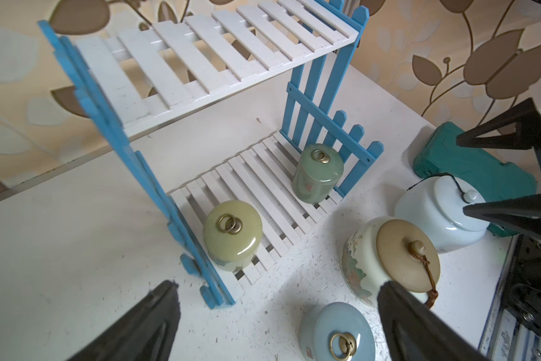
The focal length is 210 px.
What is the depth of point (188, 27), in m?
0.207
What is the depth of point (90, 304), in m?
0.301
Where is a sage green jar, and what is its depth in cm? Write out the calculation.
Pixel: (320, 169)
Endpoints: (308, 203), (328, 146)
Span in pixels = sqrt((328 - 308)^2 + (203 - 146)^2) = 60 px
Real span ≈ 10.7 cm
Distance = focal length * real span / span in pixels = 210 * 10.7 / 60 = 37.5 cm
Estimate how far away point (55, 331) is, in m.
0.281
